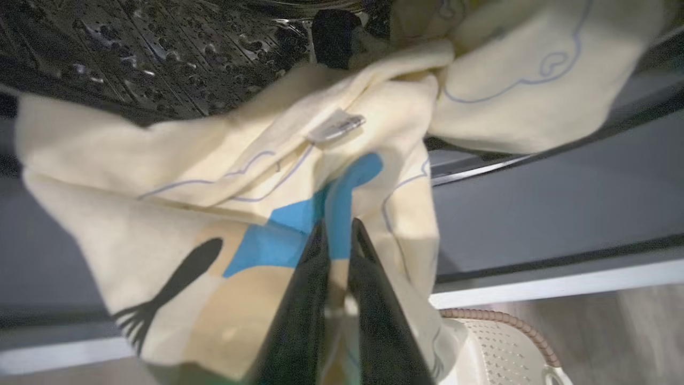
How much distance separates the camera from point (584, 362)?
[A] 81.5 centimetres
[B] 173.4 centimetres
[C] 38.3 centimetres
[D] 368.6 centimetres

C

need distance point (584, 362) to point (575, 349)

2.1 centimetres

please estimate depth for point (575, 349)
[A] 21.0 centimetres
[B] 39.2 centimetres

B

